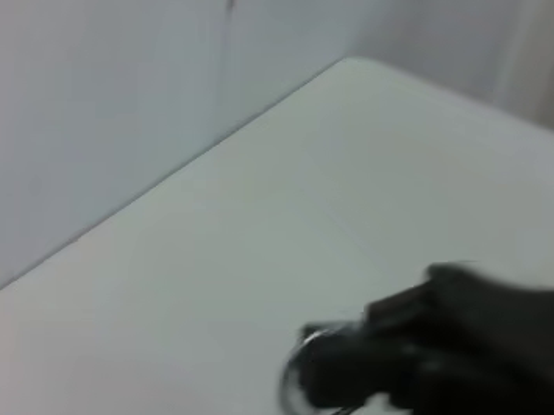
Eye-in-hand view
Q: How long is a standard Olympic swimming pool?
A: A standard Olympic swimming pool is 50 metres long.
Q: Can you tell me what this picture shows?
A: A blurry dark object, likely part of the gripper, reaches in from the lower right over a plain pale surface that meets a light grey upright surface behind it.
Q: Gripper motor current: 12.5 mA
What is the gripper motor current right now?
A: The gripper motor current is 12.5 mA.
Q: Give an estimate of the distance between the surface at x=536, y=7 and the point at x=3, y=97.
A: 99.0 cm
